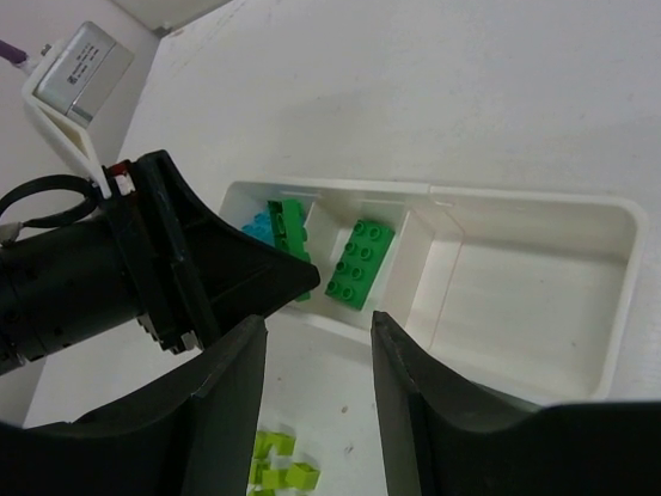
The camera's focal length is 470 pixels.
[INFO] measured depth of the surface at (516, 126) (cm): 32.4
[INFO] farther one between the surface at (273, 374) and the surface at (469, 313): surface at (273, 374)
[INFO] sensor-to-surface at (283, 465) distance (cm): 34.5
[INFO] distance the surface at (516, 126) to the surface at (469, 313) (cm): 13.4
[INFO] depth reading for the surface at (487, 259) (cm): 30.1
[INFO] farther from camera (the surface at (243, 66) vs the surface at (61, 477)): surface at (243, 66)
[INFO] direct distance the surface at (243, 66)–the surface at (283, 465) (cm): 46.2
